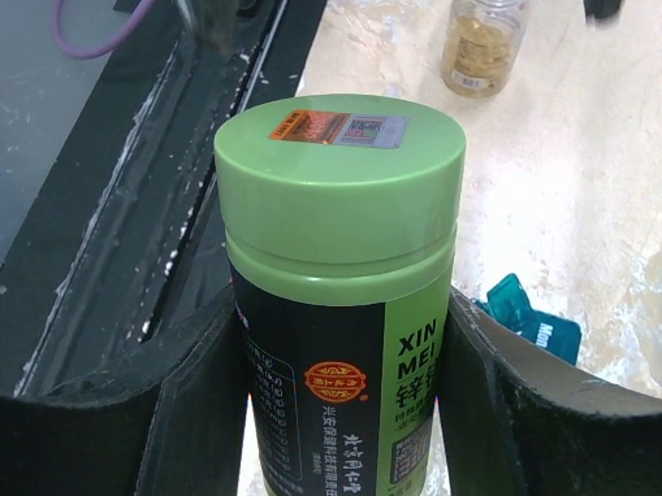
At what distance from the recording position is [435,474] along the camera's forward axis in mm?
287

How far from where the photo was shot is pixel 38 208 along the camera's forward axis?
357mm

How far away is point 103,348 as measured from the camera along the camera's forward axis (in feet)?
1.06

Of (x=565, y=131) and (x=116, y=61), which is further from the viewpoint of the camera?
(x=116, y=61)

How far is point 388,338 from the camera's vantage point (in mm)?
101

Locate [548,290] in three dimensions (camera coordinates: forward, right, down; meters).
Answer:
(0.315, 0.136, 0.026)

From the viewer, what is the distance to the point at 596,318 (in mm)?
307

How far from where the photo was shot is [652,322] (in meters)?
0.30

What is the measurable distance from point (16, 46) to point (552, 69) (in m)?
0.42

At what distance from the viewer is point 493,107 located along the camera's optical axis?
0.36 metres

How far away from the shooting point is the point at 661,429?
0.144 ft

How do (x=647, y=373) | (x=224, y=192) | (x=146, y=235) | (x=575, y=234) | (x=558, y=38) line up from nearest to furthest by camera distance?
(x=224, y=192) → (x=647, y=373) → (x=575, y=234) → (x=146, y=235) → (x=558, y=38)

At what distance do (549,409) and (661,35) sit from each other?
0.42 metres

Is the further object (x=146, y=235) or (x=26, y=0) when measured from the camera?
(x=26, y=0)

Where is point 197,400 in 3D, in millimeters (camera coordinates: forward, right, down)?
(89, -23, 26)

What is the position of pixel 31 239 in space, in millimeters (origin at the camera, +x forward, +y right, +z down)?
(349, -201, -6)

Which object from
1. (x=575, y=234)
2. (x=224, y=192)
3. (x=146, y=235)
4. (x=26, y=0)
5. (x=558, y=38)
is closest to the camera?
(x=224, y=192)

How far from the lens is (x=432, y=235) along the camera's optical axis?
0.09m

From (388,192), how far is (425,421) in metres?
0.07

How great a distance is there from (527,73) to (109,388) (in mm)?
375

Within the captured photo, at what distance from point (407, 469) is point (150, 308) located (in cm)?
24.5

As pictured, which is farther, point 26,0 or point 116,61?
point 26,0

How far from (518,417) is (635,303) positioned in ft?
0.93
